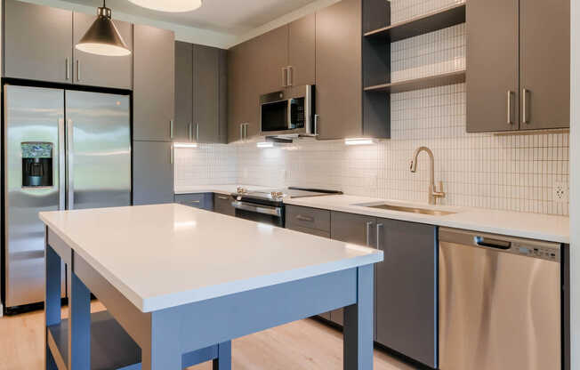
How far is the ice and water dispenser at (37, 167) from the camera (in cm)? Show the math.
Opposite edges: (37, 141), (37, 187)
True span ≈ 36.3 cm
Span in pixels = 187 − 141 = 46 px
Focal length ≈ 400 px
Depth = focal length × true span ÷ span in pixels = 400 × 36.3 ÷ 46 = 315.7 cm
